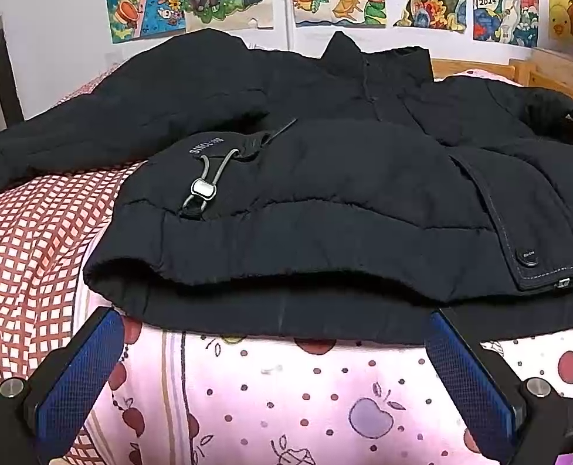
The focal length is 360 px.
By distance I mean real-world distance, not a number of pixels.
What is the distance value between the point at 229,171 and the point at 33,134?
253 millimetres

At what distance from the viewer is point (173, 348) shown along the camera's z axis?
0.513 feet

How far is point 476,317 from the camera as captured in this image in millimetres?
168

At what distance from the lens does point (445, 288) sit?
0.17 metres

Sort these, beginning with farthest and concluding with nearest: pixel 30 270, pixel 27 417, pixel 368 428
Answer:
pixel 30 270 → pixel 368 428 → pixel 27 417

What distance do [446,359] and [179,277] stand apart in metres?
0.11

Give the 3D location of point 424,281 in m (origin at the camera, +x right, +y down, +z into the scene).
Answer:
(0.066, 0.024, 0.164)

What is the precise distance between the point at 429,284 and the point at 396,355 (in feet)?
0.12

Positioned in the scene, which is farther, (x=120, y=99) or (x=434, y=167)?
(x=120, y=99)

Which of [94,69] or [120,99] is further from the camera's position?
[94,69]

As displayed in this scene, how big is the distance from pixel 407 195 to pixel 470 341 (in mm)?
117

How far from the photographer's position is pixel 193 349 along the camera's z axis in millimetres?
156

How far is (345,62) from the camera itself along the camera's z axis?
2.042 feet

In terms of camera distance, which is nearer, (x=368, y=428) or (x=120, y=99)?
(x=368, y=428)

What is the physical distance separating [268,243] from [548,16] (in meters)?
1.27

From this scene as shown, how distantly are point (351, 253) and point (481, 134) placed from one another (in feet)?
1.20

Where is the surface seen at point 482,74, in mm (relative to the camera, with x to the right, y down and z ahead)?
(471, -366, 706)

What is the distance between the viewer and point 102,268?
0.522 ft

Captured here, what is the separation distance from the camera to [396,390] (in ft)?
0.48

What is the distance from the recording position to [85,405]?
80mm

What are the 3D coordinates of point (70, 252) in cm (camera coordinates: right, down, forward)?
(-14.3, 1.6, 21.0)

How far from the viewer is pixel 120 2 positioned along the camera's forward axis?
825 mm

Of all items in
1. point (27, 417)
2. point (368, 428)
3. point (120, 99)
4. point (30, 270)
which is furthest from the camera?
point (120, 99)
